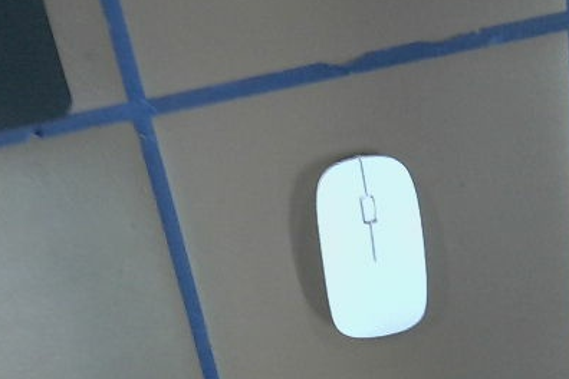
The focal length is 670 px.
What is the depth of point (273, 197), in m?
0.39
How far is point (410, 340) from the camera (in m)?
0.42
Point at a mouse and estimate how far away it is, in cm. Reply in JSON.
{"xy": [367, 208], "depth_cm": 37.5}
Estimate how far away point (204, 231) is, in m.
0.39
